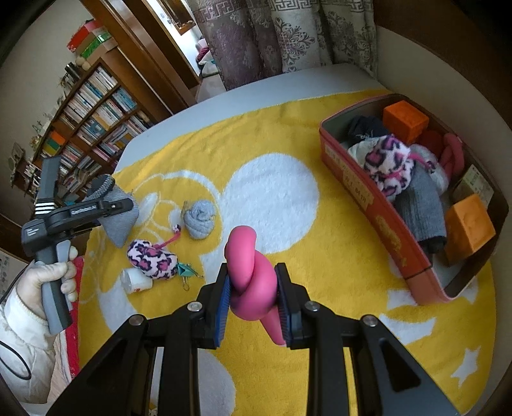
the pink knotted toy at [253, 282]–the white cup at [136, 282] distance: 21.2 cm
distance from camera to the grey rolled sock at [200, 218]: 24.4 cm
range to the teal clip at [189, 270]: 23.9 cm
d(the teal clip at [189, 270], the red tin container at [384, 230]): 23.3 cm
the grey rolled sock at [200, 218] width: 4.3 cm
